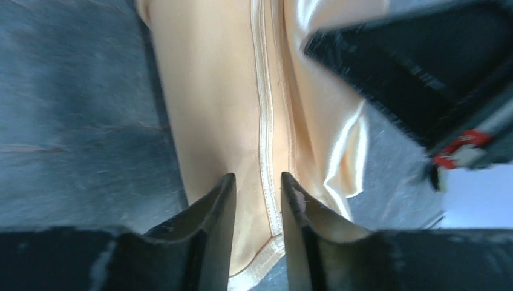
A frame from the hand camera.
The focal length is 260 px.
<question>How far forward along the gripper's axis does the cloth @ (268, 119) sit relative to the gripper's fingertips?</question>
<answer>Roughly 1.7 inches.</answer>
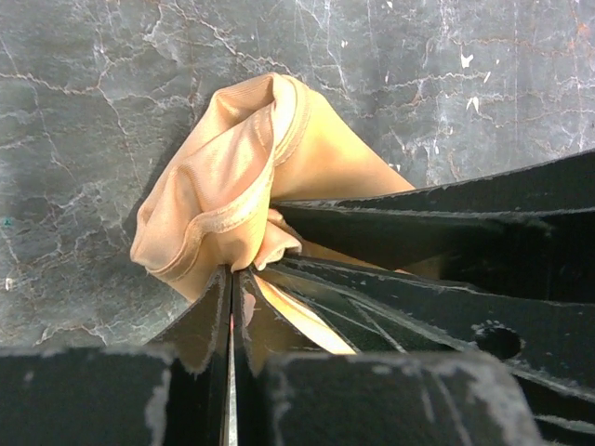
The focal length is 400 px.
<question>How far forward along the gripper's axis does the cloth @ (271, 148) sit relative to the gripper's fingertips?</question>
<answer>Roughly 0.8 inches.</answer>
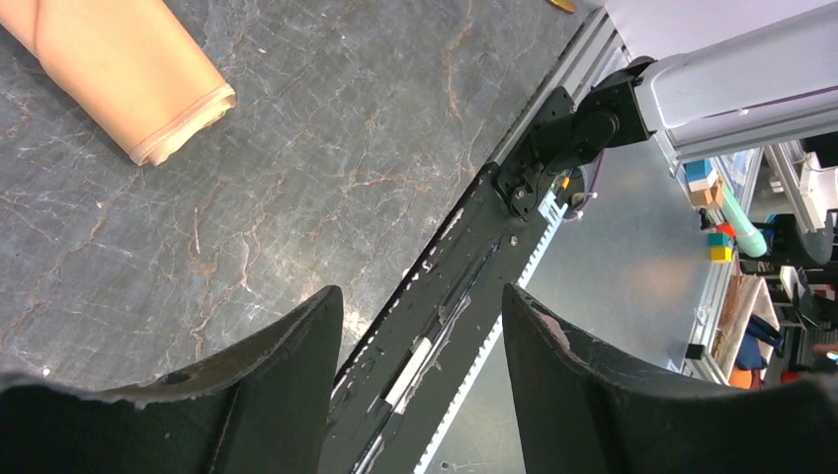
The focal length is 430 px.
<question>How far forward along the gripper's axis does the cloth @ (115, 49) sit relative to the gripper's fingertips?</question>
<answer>Roughly 7.1 inches.</answer>
